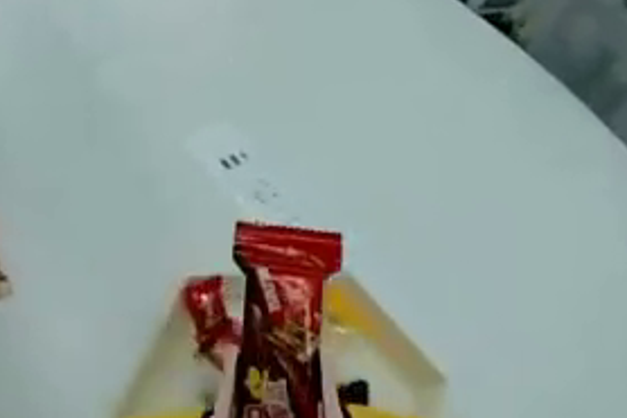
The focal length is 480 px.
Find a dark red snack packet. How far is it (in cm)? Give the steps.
Pixel: (285, 263)
Endpoints: (236, 365), (320, 368)
Apparent span = √((320 − 236)² + (368 − 365)²) = 84 px
Real span ≈ 2.5 cm
Depth = focal length × real span ÷ apparent span = 480 × 2.5 ÷ 84 = 14.3 cm
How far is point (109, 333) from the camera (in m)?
0.304
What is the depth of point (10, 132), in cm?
38.9
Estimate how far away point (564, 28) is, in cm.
74.8
